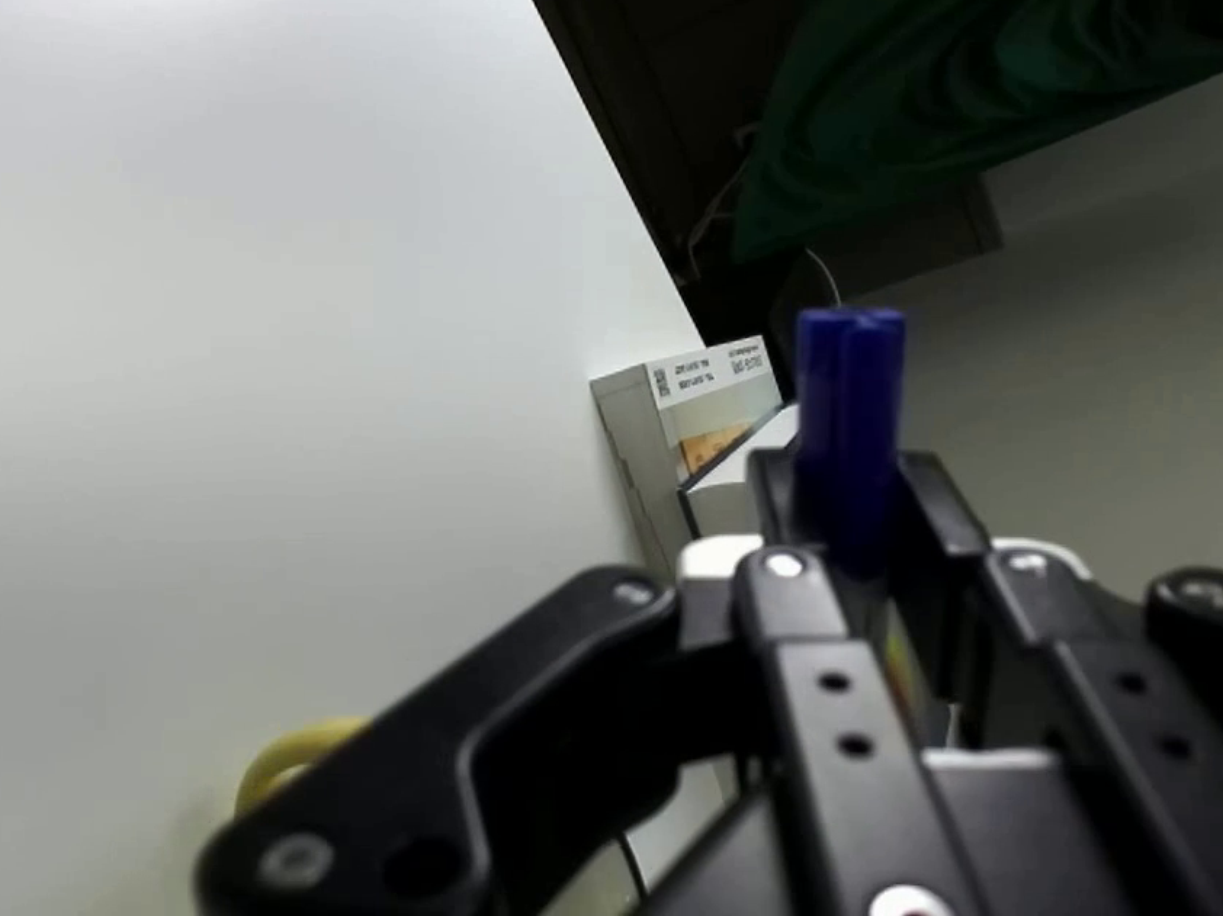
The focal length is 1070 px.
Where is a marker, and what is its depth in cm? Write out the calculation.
Location: (854, 415)
Edges: (796, 441), (897, 443)
Size in pixels = sqrt((897 - 796)^2 + (443 - 441)^2) = 101 px
True size ≈ 1.4 cm
Distance = focal length * true size / size in pixels = 1070 * 1.4 / 101 = 14.8 cm
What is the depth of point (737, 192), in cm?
251.7
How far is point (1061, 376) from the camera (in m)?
2.555
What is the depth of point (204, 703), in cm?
29.5
